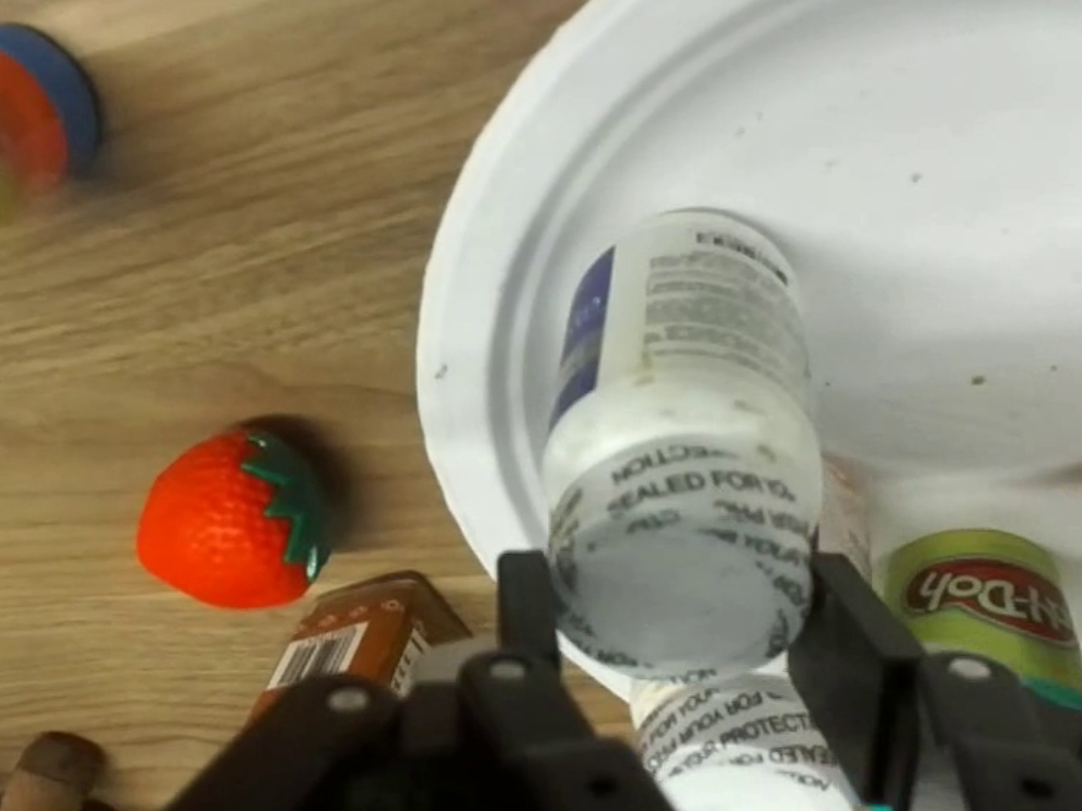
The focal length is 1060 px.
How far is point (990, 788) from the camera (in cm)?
9.7
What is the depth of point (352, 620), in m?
0.288
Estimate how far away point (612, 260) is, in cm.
20.0
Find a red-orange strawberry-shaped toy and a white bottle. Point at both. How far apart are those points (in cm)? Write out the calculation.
Red-orange strawberry-shaped toy: pixel (230, 524), depth ≈ 24.9 cm
White bottle: pixel (682, 451), depth ≈ 15.6 cm
Difference across the image ≈ 9.0 cm
Depth difference = 24.9 - 15.6 = 9.3 cm
Distance = sqrt(difference across the image^2 + depth difference^2) = sqrt(9.0^2 + 9.3^2) = 12.9 cm
